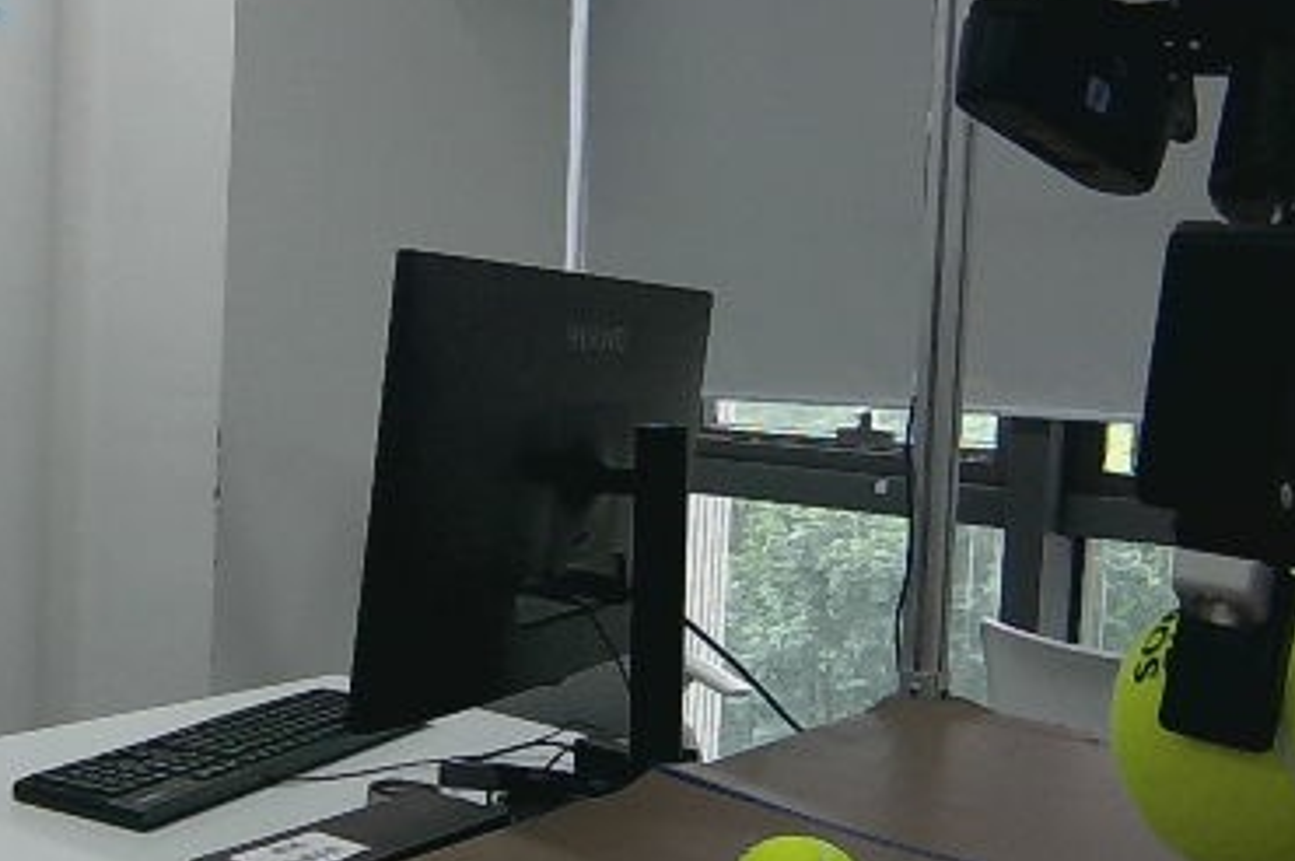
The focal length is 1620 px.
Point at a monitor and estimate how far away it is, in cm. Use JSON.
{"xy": [540, 386], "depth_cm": 118.3}
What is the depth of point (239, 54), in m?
2.402
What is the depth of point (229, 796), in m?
1.339
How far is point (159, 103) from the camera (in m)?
2.471
